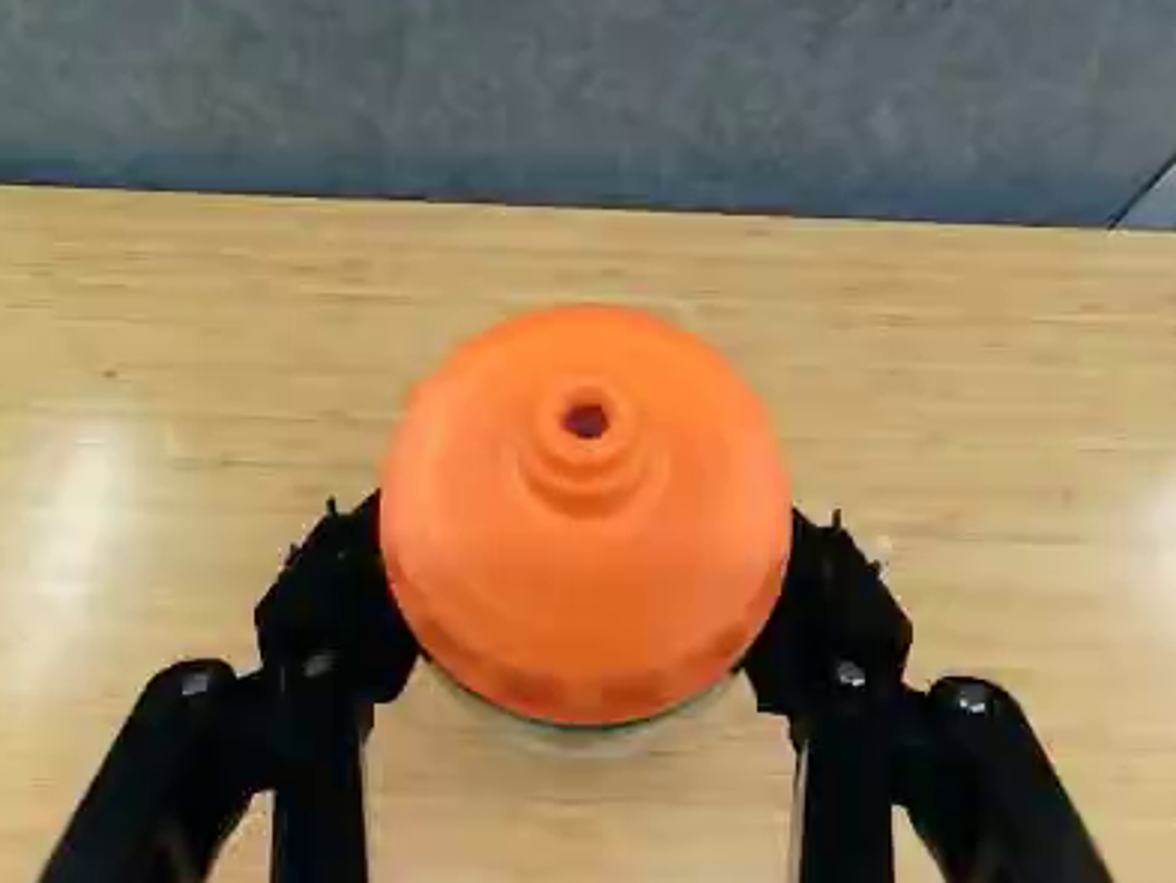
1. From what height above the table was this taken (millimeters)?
331 mm
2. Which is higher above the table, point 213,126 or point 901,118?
point 901,118
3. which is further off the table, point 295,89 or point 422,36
point 422,36
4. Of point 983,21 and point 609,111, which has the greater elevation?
point 983,21
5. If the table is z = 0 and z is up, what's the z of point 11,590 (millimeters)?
0 mm
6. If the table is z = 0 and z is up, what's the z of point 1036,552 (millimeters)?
0 mm
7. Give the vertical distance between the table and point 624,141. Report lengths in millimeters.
31 mm
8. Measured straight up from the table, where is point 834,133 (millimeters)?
43 mm
